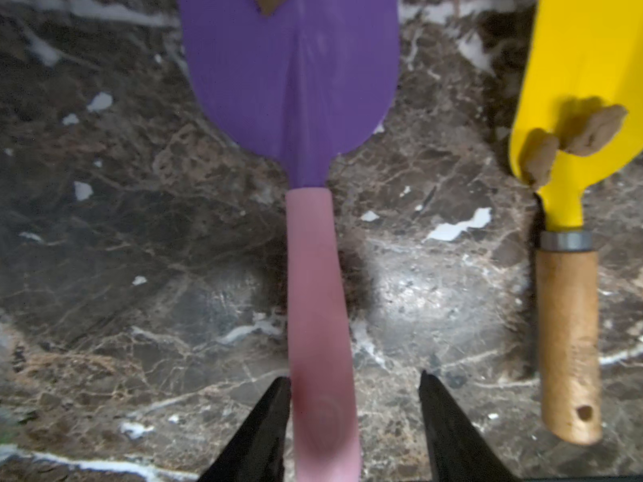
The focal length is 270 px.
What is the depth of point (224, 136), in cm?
10.2
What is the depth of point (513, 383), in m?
0.15
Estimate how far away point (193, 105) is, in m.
0.10
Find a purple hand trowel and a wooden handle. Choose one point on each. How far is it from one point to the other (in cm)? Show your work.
Purple hand trowel: at (295, 74), depth ~ 9.7 cm
Wooden handle: at (565, 272), depth ~ 11.5 cm
Difference in the image plane ~ 13.1 cm
Depth difference = 11.5 - 9.7 = 1.8 cm
Total distance = sqrt(difference in the image plane**2 + depth difference**2) = sqrt(13.1**2 + 1.8**2) = 13.2 cm
